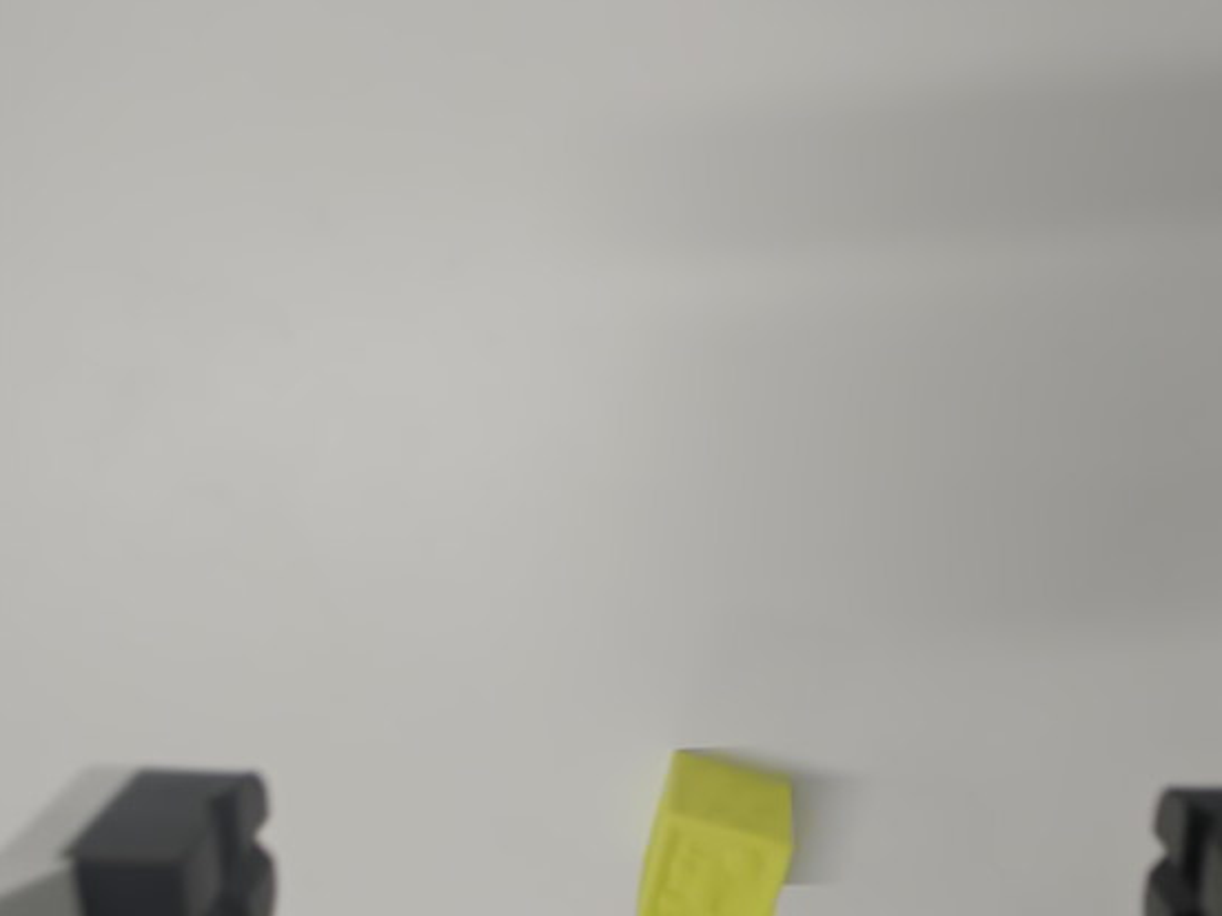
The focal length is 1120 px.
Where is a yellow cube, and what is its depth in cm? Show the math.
Location: (717, 855)
Edge pixels: (651, 834), (788, 870)
Apparent size = √((788 - 651)² + (870 - 834)²) = 142 px
Actual size ≈ 5.8 cm
Depth = focal length × actual size / apparent size = 1120 × 5.8 / 142 = 45.7 cm
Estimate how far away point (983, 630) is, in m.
0.485
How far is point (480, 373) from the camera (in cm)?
46.6
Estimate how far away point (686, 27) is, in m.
0.434
